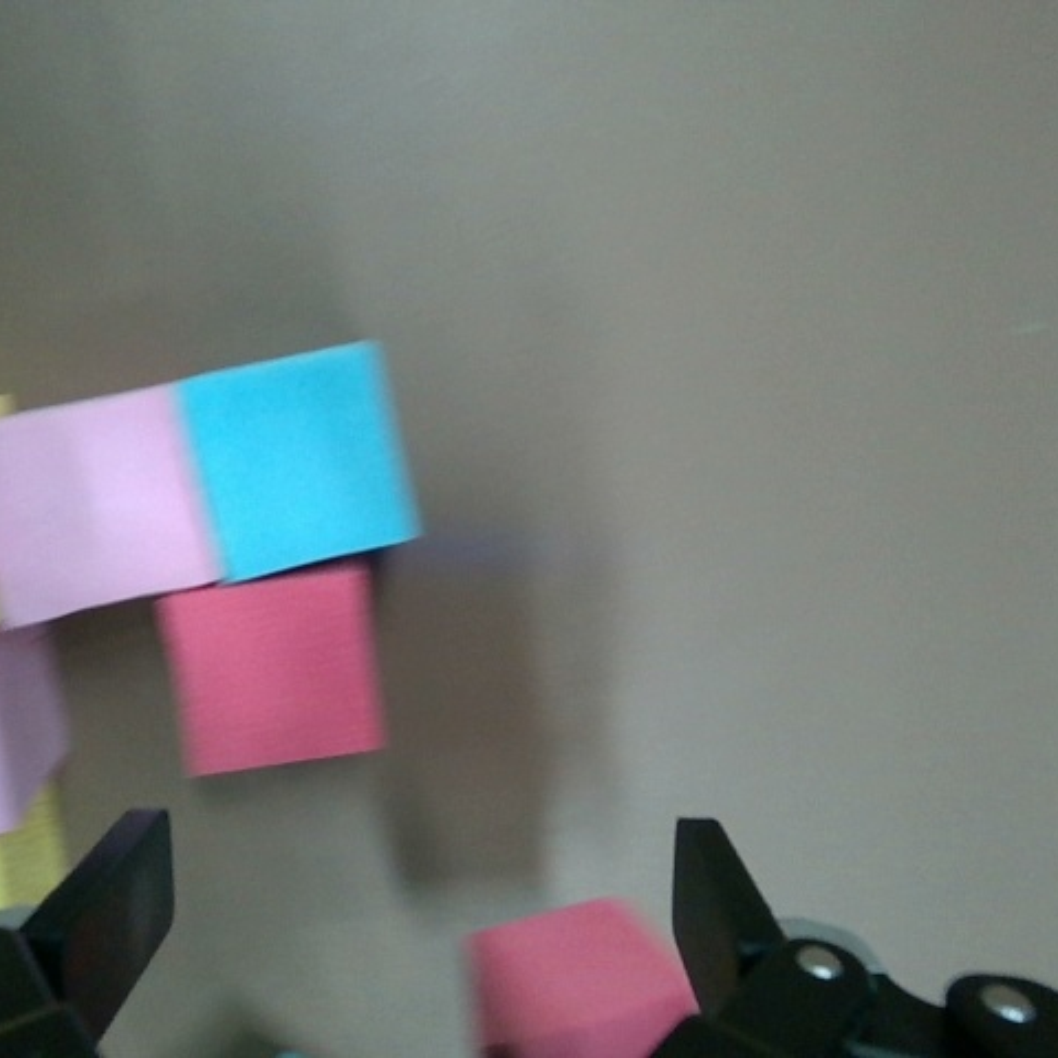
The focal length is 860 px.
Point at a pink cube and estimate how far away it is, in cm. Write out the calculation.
Pixel: (274, 666)
Opposite edges: (175, 684), (373, 654)
Apparent span = √((373 − 175)² + (684 − 654)²) = 200 px
Actual span ≈ 6.1 cm
Distance from the camera = focal length × actual span / apparent span = 860 × 6.1 / 200 = 26.2 cm
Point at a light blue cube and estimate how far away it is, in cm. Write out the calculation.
Pixel: (298, 450)
Opposite edges: (277, 360), (321, 558)
Apparent span = √((321 − 277)² + (558 − 360)²) = 203 px
Actual span ≈ 5.9 cm
Distance from the camera = focal length × actual span / apparent span = 860 × 5.9 / 203 = 25.0 cm
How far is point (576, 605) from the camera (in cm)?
33.8
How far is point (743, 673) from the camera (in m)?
0.357
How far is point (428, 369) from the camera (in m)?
0.309
